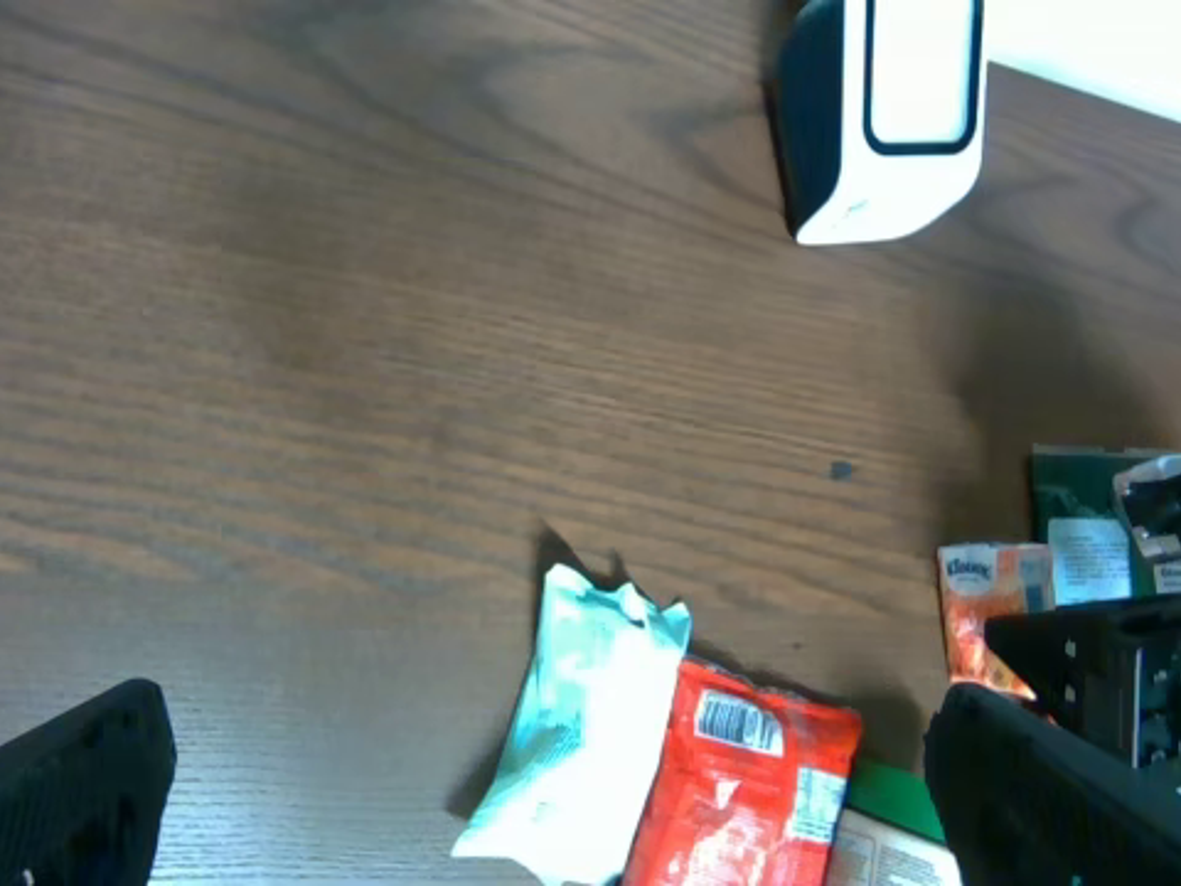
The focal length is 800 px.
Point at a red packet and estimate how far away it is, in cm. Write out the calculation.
Position in the image: (759, 746)
Endpoints: (659, 772), (835, 819)
Size in pixels = √((835 - 659)² + (819 - 772)²) = 182 px
Physical size ≈ 8.7 cm
Depth = focal length × physical size / size in pixels = 800 × 8.7 / 182 = 38.2 cm
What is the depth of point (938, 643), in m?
0.438
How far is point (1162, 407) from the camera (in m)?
0.516
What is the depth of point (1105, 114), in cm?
53.6
